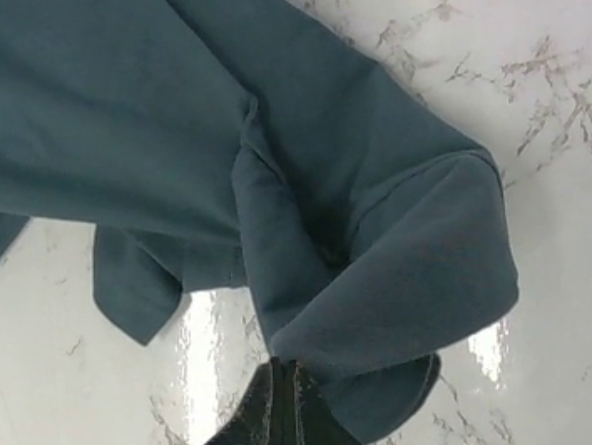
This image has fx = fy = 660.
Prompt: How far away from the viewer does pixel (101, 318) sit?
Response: Close to 346 millimeters.

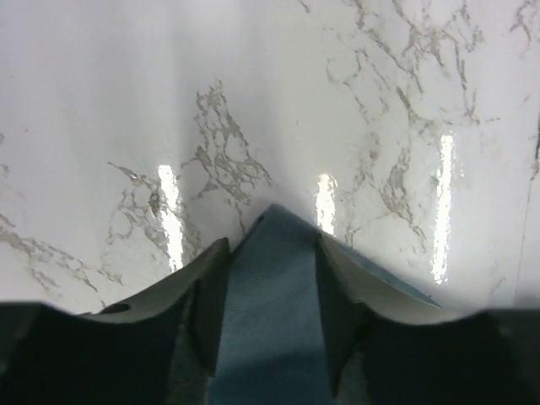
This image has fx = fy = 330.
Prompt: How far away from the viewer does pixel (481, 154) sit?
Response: Close to 157 millimeters.

